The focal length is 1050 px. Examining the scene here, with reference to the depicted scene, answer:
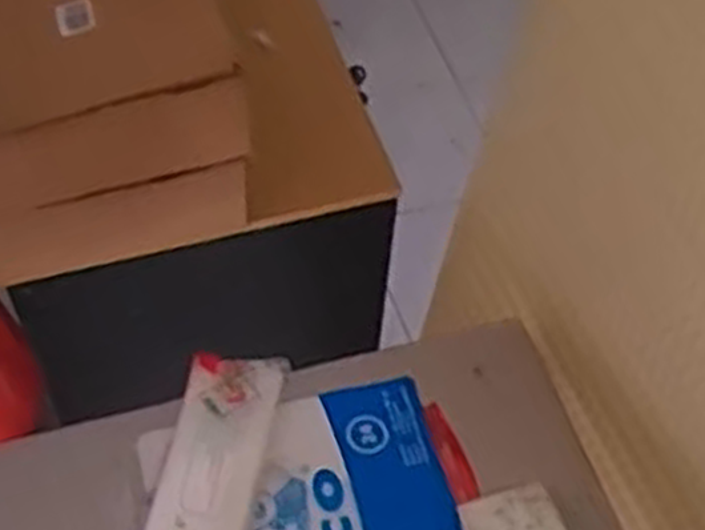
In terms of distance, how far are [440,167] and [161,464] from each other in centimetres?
147.6

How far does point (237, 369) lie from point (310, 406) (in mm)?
62

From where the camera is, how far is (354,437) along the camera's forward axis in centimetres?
78.8

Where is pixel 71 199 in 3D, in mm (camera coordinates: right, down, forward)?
(-240, -56, 884)

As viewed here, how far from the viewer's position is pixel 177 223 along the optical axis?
3.166 ft

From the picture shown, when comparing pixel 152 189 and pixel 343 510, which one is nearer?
pixel 343 510

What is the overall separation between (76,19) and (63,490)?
410 mm

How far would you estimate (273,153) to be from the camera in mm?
990

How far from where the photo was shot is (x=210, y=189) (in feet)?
3.073

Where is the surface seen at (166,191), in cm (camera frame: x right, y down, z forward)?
(-16.4, -6.5, 92.0)

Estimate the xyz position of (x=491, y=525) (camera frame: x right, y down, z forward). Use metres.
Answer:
(0.100, 0.190, 0.773)

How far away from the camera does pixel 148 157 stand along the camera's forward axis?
88.5cm

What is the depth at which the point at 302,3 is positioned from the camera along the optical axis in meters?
1.139

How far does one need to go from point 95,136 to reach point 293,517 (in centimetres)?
34.4

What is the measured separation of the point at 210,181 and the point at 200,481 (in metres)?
0.293

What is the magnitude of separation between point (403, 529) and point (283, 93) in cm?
45.2

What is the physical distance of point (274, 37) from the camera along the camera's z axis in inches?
45.51

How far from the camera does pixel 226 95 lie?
86.1 cm

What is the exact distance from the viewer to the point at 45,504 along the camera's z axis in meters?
0.751
